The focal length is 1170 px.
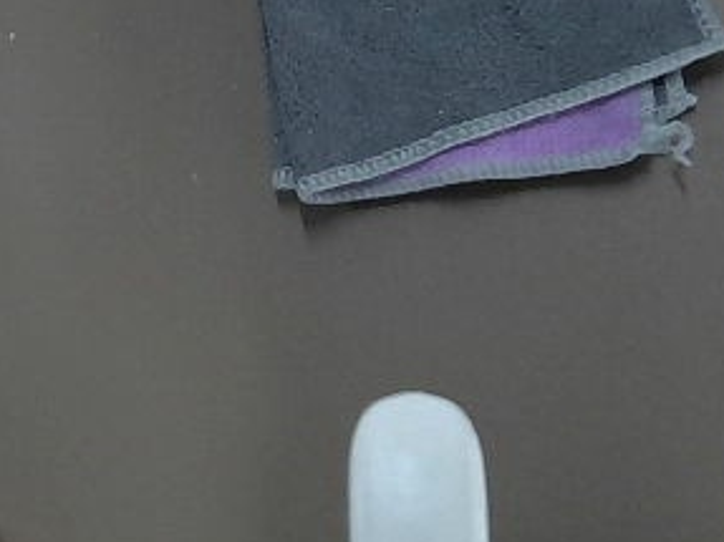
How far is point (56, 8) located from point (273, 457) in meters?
0.168

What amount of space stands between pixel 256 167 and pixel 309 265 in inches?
1.42

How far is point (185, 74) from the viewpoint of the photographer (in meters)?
0.374

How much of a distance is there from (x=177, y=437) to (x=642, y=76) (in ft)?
0.569

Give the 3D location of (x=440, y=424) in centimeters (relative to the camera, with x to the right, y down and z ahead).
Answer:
(0.9, 1.8, 14.0)

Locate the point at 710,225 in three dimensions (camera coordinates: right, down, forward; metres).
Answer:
(0.097, -0.013, 0.330)

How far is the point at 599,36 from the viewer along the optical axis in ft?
1.100

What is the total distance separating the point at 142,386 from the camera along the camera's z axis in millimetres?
361

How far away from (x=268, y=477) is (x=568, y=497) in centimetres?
8.8

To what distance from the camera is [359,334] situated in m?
0.348

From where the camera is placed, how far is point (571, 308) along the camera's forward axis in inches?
13.19

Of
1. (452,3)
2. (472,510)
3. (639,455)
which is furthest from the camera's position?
(452,3)

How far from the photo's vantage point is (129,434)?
14.16 inches

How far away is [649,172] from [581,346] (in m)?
0.053

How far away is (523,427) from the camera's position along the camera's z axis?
33.3 centimetres

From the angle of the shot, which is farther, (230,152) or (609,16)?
(230,152)

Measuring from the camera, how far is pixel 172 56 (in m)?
0.376

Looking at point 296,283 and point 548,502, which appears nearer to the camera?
point 548,502

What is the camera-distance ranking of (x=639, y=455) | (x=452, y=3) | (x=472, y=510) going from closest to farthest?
1. (x=472, y=510)
2. (x=639, y=455)
3. (x=452, y=3)

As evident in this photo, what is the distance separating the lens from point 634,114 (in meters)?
0.331

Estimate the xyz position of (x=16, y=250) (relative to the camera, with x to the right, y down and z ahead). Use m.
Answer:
(-0.113, -0.007, 0.378)

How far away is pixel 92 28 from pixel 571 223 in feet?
0.557
